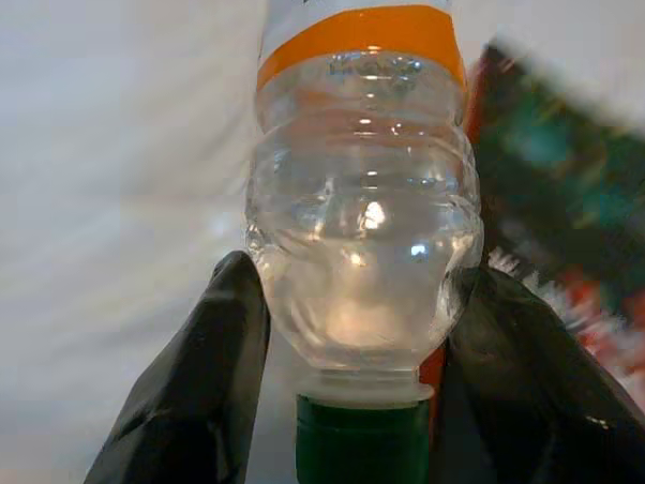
Question: How far back from the lens is pixel (580, 169)?
(a) 14.9 centimetres
(b) 9.3 centimetres
Answer: a

Question: How far back from the lens is the bottle at (364, 236)?
(a) 2.5 centimetres
(b) 5.7 centimetres
(c) 3.8 centimetres
(d) 8.5 centimetres
Answer: d

Question: What's the additional depth of pixel (482, 82) compared with pixel (494, 308)?
(a) 18.4 centimetres
(b) 8.7 centimetres
Answer: b

Question: What depth does the camera see pixel (475, 116) at?
(a) 15.5 centimetres
(b) 9.7 centimetres
(c) 24.8 centimetres
(d) 6.1 centimetres
Answer: a

Question: Find the depth of pixel (490, 331).
(a) 7.6 centimetres
(b) 33.9 centimetres
(c) 16.1 centimetres
(d) 3.6 centimetres
Answer: a

Question: I want to know how far pixel (419, 38) is from the camera.
(a) 9.3 centimetres
(b) 4.3 centimetres
(c) 6.3 centimetres
Answer: a

Question: Estimate the distance from the camera to pixel (408, 419).
(a) 8.3 centimetres
(b) 16.2 centimetres
(c) 31.9 centimetres
(d) 4.2 centimetres
Answer: a

Question: How far are pixel (408, 419) and the bottle at (364, 236) from each other?
(a) 1.9 centimetres
(b) 3.6 centimetres
Answer: b

